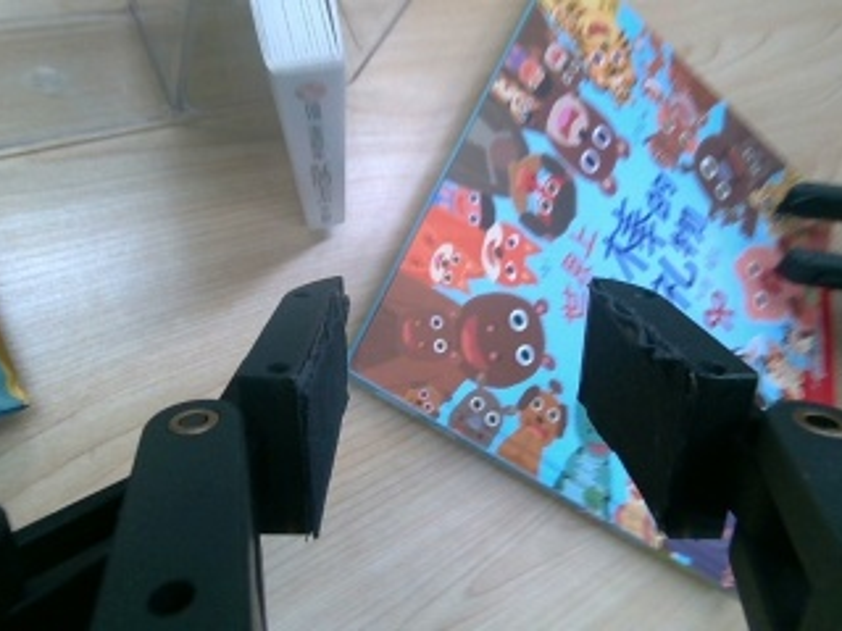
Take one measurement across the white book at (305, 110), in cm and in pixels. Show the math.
Physical size ≈ 1.5 cm
Edges: (280, 117), (344, 101)
Apparent size = sqrt((344 - 280)^2 + (117 - 101)^2) = 66 px
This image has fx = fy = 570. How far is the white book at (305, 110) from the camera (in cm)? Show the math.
Distance from the camera = focal length * physical size / apparent size = 570 * 1.5 / 66 = 13.0 cm
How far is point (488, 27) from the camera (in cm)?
30.6
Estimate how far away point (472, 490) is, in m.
0.26
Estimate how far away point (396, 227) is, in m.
0.26
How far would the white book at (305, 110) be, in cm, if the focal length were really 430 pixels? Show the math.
Distance from the camera = focal length * physical size / apparent size = 430 * 1.5 / 66 = 9.8 cm
